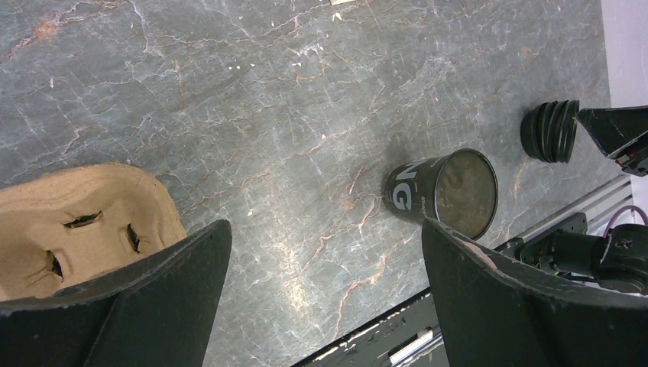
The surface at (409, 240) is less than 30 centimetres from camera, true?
no

